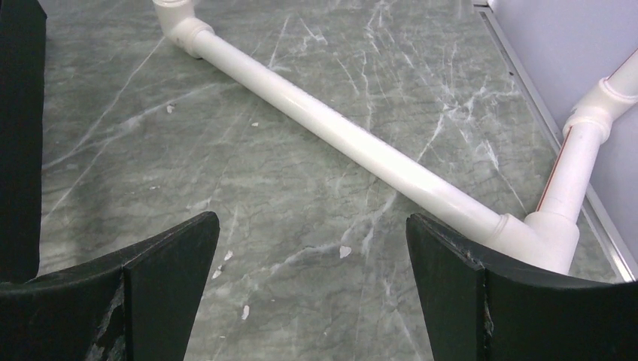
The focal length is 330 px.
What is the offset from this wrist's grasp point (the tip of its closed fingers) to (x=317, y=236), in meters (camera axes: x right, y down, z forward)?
(0.001, 0.022, 0.081)

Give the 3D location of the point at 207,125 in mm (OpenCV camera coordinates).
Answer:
(-100, -45, 278)

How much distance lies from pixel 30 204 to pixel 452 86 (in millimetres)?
361

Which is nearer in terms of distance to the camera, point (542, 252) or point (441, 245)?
point (441, 245)

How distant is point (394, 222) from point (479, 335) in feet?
0.531

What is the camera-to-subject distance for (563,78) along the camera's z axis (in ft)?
1.107

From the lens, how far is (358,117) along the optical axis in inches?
11.71

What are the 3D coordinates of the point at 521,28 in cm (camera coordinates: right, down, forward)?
(24.3, -18.7, 40.1)

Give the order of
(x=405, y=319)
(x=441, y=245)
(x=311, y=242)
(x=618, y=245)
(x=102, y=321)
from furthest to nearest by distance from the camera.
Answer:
1. (x=618, y=245)
2. (x=311, y=242)
3. (x=405, y=319)
4. (x=441, y=245)
5. (x=102, y=321)

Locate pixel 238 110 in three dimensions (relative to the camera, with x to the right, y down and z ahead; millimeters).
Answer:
(-77, -61, 290)

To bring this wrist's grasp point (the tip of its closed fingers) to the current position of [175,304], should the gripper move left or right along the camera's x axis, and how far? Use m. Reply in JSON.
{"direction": "left", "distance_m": 0.044}

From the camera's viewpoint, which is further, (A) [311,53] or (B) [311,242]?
(A) [311,53]

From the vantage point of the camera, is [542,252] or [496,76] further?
[496,76]

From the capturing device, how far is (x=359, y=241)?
231 millimetres

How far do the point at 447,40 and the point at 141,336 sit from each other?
1.321ft

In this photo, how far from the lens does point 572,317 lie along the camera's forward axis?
50 mm

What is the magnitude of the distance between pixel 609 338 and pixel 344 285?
174 mm

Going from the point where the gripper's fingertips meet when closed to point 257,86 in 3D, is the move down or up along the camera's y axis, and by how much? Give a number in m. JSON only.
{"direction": "up", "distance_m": 0.098}

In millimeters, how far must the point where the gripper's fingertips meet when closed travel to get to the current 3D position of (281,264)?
82

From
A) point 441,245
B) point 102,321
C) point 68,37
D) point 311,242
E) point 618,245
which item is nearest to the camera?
point 102,321

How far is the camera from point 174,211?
23.2cm

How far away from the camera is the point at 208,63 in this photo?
320 millimetres

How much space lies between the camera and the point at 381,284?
21.5 cm

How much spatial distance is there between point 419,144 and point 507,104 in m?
0.115

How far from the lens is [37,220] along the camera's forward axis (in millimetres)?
212

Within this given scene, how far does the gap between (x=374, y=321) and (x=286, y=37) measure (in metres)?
0.296

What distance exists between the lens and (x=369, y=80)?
0.326 meters
